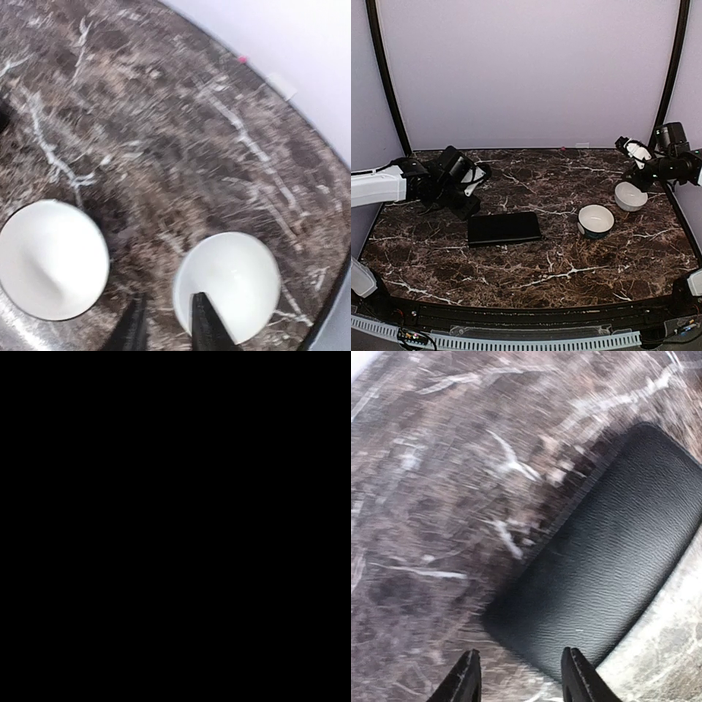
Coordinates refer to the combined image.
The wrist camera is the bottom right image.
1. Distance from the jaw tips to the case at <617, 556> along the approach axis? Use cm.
8.8cm
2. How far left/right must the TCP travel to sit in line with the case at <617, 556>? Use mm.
Right 72mm
